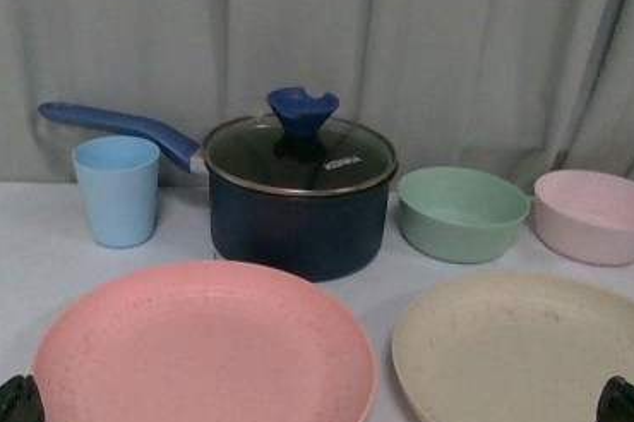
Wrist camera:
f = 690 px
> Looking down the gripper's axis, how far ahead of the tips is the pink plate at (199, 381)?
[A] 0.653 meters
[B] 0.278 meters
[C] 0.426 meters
B
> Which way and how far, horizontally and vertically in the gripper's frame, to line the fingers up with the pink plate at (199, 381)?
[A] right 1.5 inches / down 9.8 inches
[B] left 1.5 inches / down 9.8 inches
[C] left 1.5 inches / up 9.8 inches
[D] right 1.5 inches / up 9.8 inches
B
